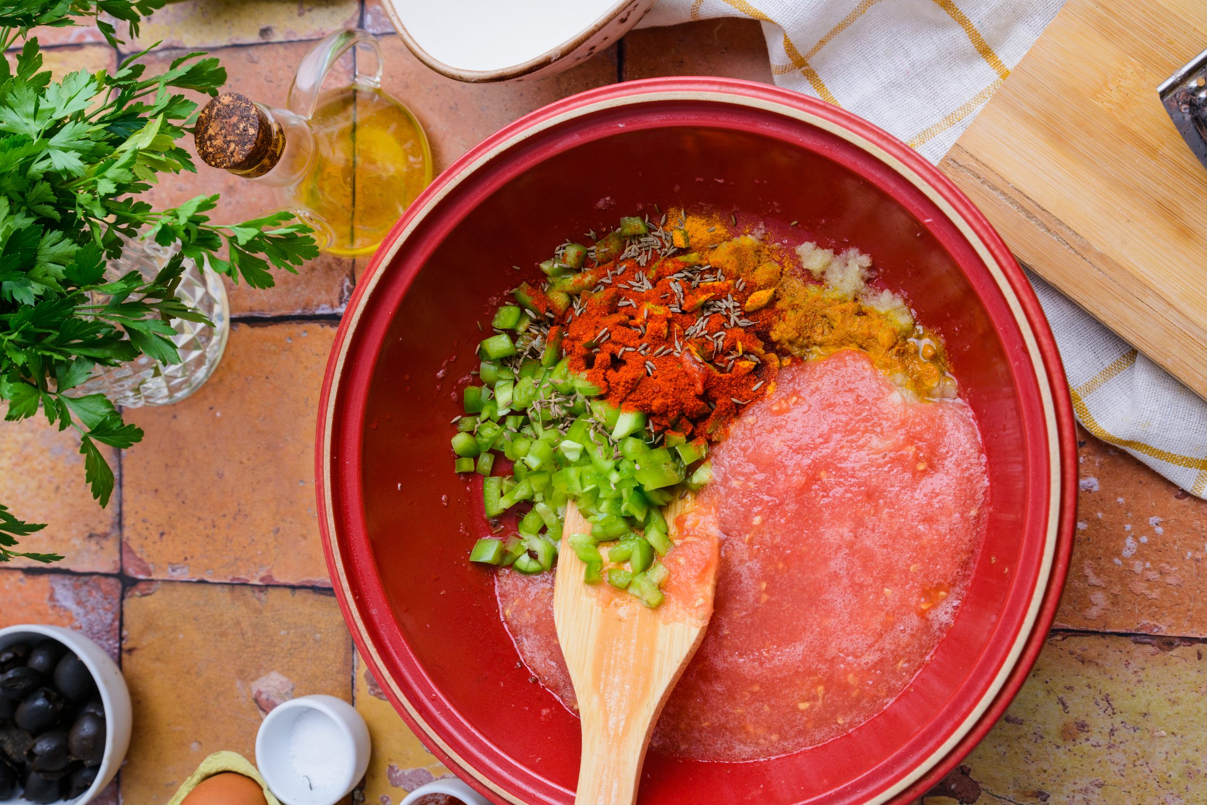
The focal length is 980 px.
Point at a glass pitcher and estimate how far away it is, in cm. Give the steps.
Pixel: (326, 147)
Edge pixels: (210, 102), (425, 186)
Size in pixels = √((425 − 210)² + (186 − 102)²) = 231 px
Actual size ≈ 10.7 cm
Depth = focal length × actual size / size in pixels = 980 × 10.7 / 231 = 45.4 cm
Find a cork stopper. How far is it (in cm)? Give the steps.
Pixel: (238, 136)
Edge pixels: (199, 113), (279, 158)
Size in pixels = √((279 − 199)² + (158 − 113)²) = 92 px
Actual size ≈ 3.6 cm
Depth = focal length × actual size / size in pixels = 980 × 3.6 / 92 = 38.3 cm
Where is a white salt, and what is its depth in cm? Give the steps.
Pixel: (319, 751)
Edge pixels: (304, 712), (332, 786)
Size in pixels = √((332 − 304)² + (786 − 712)²) = 79 px
Actual size ≈ 3.8 cm
Depth = focal length × actual size / size in pixels = 980 × 3.8 / 79 = 47.1 cm
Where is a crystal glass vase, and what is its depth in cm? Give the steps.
Pixel: (186, 338)
Edge pixels: (143, 405), (192, 261)
Size in pixels = √((192 − 143)² + (405 − 261)²) = 152 px
Actual size ≈ 7.3 cm
Depth = focal length × actual size / size in pixels = 980 × 7.3 / 152 = 47.1 cm
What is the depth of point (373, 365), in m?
0.403
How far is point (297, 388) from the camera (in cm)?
48.7
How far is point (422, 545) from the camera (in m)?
0.434
